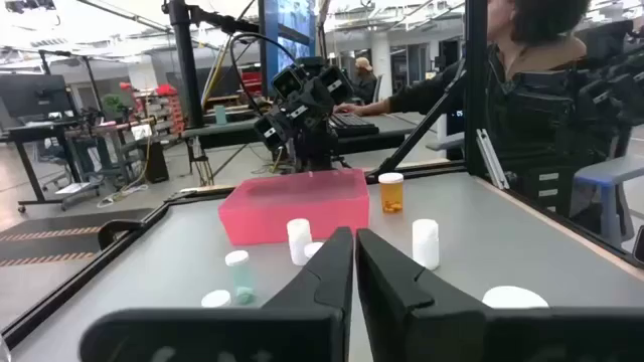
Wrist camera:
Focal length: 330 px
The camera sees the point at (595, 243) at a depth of 361 millimetres.
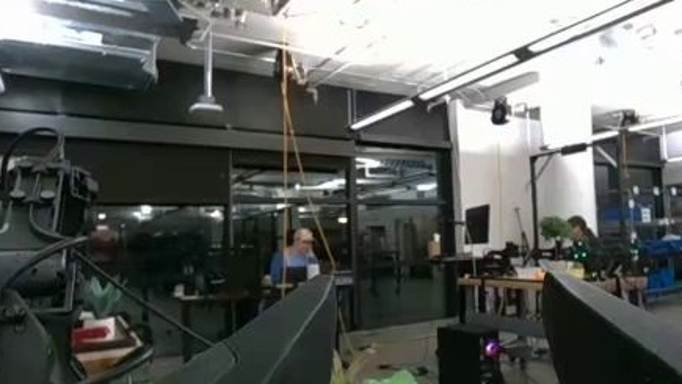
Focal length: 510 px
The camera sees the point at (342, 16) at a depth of 3875 millimetres.
